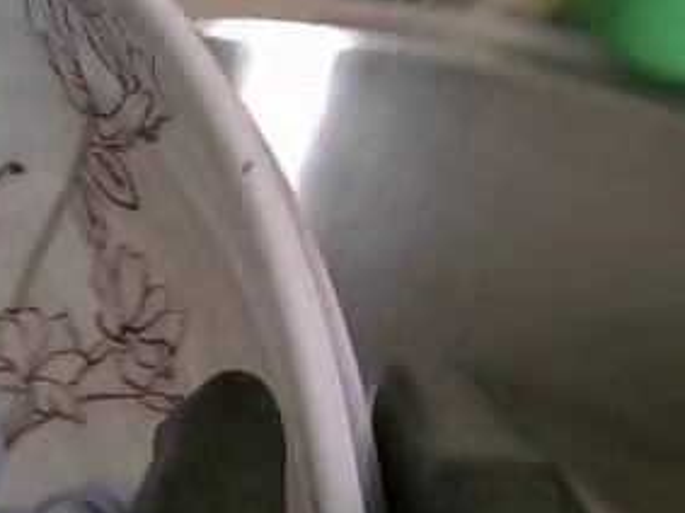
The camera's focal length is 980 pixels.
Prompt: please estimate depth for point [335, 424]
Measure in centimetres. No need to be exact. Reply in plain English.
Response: The depth of point [335, 424] is 8 cm.

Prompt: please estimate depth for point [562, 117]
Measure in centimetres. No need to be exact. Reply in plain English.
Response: The depth of point [562, 117] is 36 cm.

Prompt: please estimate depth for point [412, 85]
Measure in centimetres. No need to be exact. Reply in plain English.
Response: The depth of point [412, 85] is 37 cm.

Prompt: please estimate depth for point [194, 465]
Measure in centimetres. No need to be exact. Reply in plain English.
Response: The depth of point [194, 465] is 8 cm.

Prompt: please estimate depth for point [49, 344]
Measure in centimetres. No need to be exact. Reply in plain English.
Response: The depth of point [49, 344] is 14 cm.

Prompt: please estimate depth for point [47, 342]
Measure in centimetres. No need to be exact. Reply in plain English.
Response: The depth of point [47, 342] is 14 cm.

